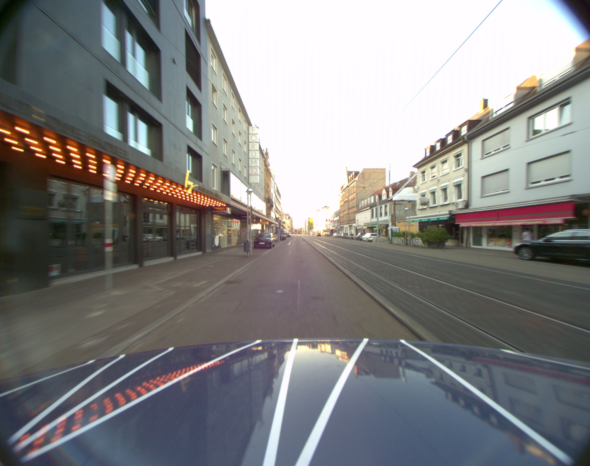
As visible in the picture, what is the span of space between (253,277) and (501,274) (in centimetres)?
904

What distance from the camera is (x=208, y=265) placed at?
10.4m

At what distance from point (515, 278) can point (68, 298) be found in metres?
13.0

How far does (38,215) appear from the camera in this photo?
5174 mm

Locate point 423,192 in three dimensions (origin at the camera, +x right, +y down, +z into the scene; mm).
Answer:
(16515, -5507, 26931)

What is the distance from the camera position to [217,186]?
16.8 meters

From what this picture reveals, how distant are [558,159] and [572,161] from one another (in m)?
0.89

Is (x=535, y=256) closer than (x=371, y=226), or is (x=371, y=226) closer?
(x=535, y=256)

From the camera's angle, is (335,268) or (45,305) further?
(335,268)

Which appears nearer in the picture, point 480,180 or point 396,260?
point 396,260

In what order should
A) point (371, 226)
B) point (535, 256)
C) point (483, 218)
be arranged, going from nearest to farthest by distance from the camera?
1. point (535, 256)
2. point (483, 218)
3. point (371, 226)

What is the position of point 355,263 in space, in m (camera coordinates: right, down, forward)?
(2.95, 1.39, 10.31)

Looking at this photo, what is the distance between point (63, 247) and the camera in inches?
236

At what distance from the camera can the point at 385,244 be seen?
26.9 meters

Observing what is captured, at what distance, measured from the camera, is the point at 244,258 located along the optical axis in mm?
13411

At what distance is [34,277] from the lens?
5.17 metres

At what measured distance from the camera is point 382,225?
37.8 m

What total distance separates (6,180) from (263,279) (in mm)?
6648

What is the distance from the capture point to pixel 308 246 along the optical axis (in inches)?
901

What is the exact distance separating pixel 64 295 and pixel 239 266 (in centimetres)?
597

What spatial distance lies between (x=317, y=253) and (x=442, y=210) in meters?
17.5

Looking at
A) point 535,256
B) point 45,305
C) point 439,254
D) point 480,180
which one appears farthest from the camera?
point 480,180

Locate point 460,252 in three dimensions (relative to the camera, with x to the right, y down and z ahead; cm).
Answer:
(1303, 137, 1647)
